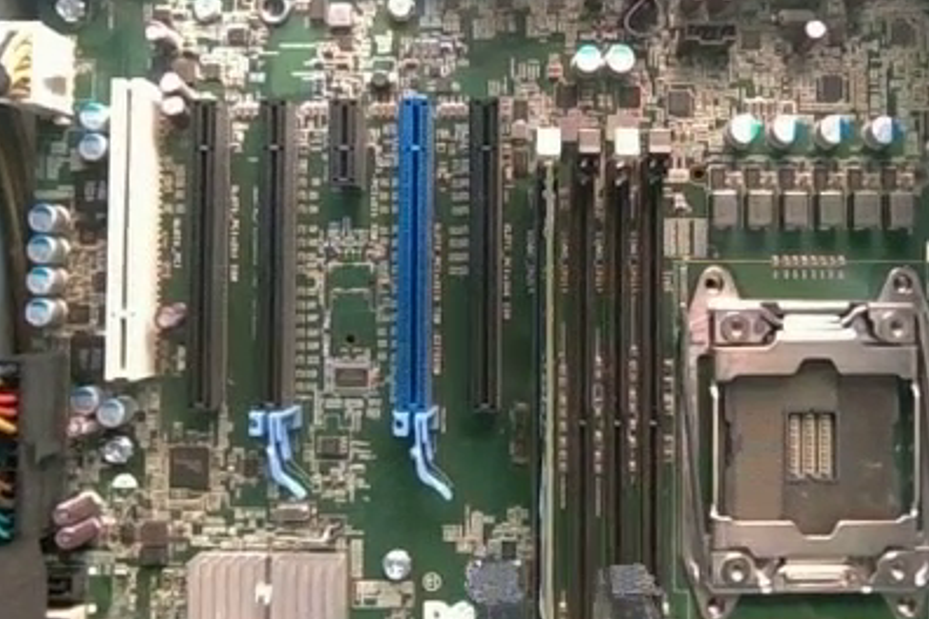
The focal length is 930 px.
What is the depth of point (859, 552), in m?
0.266
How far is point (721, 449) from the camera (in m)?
0.270
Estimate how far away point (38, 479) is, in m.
0.256
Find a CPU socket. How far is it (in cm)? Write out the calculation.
Pixel: (805, 425)
Endpoints: (809, 302), (812, 593)
Span in pixels = sqrt((812 - 809)^2 + (593 - 302)^2) = 291 px
Physical span ≈ 8.4 cm
Distance from the camera = focal length * physical span / span in pixels = 930 * 8.4 / 291 = 26.8 cm
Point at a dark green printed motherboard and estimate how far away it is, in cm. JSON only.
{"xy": [460, 209], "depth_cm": 27.6}
